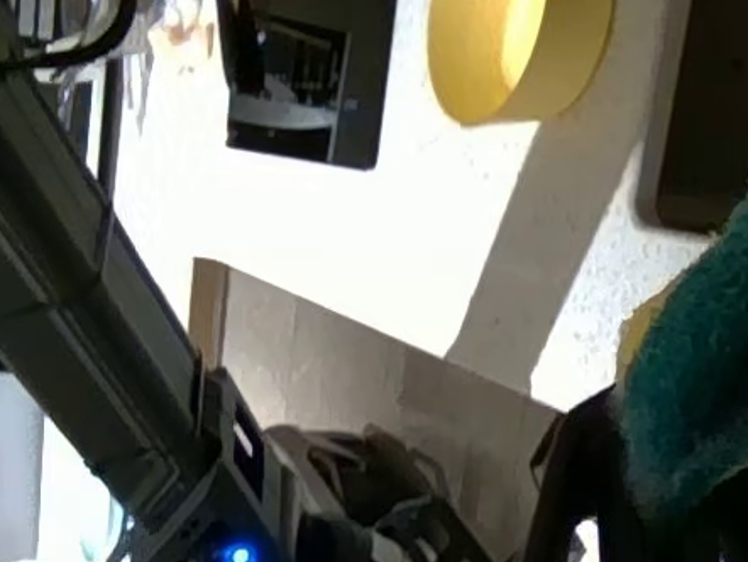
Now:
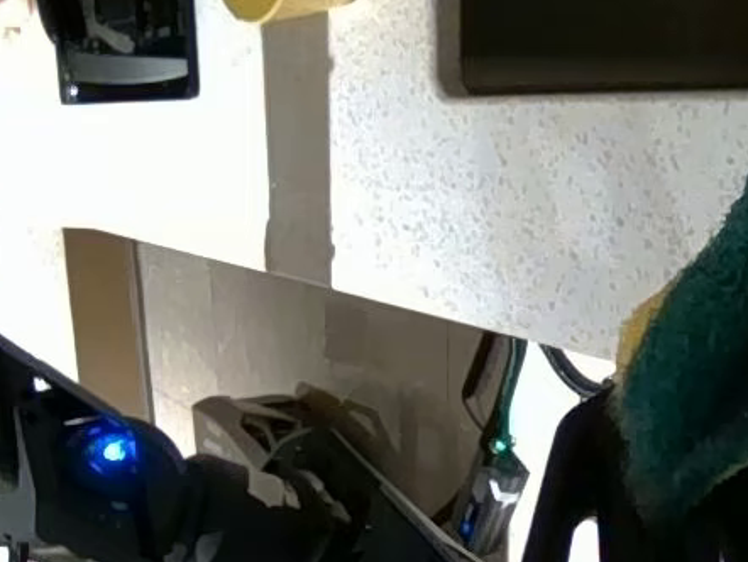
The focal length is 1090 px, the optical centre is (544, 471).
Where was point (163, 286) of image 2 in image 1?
[246, 309]
